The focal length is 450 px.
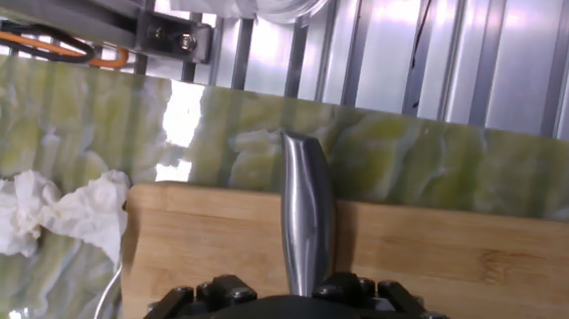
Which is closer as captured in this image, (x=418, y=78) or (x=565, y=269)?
(x=565, y=269)

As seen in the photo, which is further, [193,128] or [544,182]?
[193,128]

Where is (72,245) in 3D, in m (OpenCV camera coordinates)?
(-0.166, 0.067, 0.362)

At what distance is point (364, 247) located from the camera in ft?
0.91

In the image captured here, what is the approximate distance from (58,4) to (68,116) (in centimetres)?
14.2

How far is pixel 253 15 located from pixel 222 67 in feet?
0.14

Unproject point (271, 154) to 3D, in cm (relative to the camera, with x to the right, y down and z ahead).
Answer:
(-0.9, -0.3, 31.3)

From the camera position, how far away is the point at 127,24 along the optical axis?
0.30m

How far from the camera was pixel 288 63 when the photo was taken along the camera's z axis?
311 mm

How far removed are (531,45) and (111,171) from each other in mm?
300

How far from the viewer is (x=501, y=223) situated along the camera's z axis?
0.26 meters

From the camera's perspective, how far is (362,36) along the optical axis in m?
0.30

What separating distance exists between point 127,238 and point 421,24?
0.25 meters

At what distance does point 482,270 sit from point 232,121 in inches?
7.29

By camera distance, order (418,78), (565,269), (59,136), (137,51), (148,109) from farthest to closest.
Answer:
(59,136) > (148,109) > (137,51) > (418,78) > (565,269)

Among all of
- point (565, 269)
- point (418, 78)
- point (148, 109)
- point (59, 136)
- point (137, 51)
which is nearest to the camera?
point (565, 269)

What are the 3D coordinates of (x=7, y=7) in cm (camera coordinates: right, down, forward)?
(-13.0, -7.1, 21.5)

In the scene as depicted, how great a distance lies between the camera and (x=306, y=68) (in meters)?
0.31

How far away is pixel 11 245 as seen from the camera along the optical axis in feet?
1.18

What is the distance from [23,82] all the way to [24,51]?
25 mm

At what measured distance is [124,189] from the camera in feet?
1.08

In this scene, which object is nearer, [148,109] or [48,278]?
[148,109]

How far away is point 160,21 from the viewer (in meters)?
0.31
